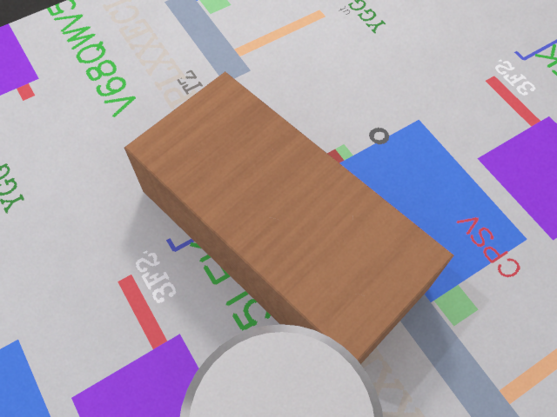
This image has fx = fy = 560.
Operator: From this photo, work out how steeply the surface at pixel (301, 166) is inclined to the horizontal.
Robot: About 0°.
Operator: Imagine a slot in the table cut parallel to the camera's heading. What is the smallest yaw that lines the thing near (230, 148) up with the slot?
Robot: About 46°.
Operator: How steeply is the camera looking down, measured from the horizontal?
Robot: About 63°.
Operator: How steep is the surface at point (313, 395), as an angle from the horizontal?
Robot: About 0°.
